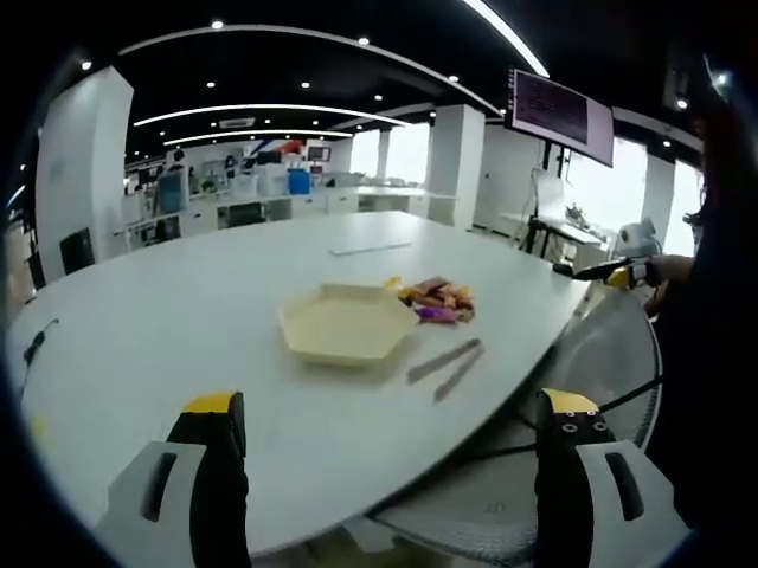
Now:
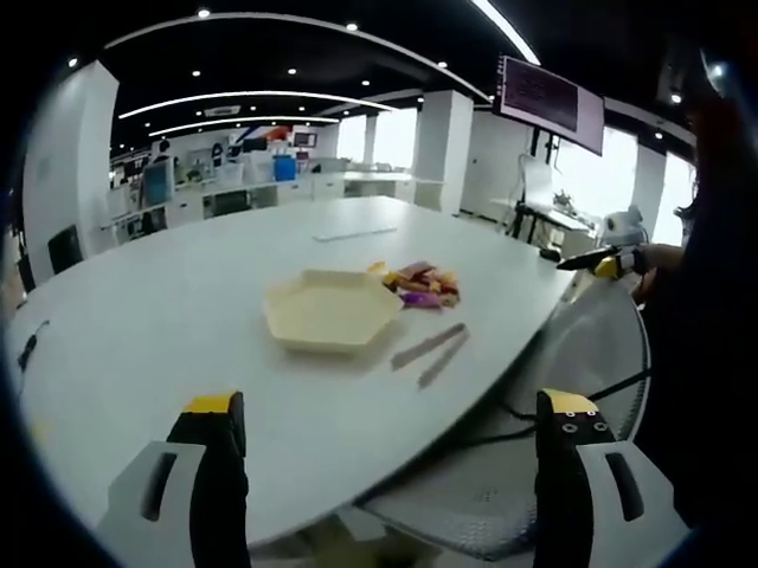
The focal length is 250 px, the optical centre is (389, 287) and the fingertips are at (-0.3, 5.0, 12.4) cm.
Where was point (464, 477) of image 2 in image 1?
[479, 489]
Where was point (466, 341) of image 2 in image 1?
[480, 356]
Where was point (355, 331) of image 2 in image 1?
[372, 345]
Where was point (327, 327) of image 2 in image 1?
[343, 340]
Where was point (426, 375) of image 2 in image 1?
[442, 389]
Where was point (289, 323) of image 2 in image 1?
[306, 336]
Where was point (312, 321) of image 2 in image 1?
[328, 334]
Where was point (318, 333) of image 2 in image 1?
[334, 346]
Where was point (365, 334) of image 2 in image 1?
[382, 348]
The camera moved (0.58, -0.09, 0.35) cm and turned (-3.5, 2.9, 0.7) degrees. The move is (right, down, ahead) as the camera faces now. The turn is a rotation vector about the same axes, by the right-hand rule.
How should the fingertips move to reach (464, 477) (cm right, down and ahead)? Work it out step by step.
Match in image 1: (479, 489)
Lens distortion: too large to triangulate
Depth by eye ≈ 17.7 cm
Right of the camera ≈ 7.1 cm
Down from the camera ≈ 17.9 cm
Offset = (right, down, depth) − fingertips = (7.1, 17.9, 17.7) − (-0.3, 5.0, 12.4) = (7.4, 12.9, 5.3) cm
Is that point where the fingertips would close? no
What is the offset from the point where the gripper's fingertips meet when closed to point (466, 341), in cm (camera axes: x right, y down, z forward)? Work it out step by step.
Match in image 1: (480, 356)
Lens distortion: small
With the camera's turn undone = (480, 356) rotated by (3.5, -2.9, -0.7) degrees = (465, 338)
Disparity in y = 338 − 341 = -3 px, too small to triangulate
Depth by eye ≈ 36.0 cm
Right of the camera ≈ 11.6 cm
Down from the camera ≈ 8.1 cm
Offset = (right, down, depth) − fingertips = (11.6, 8.1, 36.0) − (-0.3, 5.0, 12.4) = (11.9, 3.1, 23.6) cm
Is that point where the fingertips would close? no
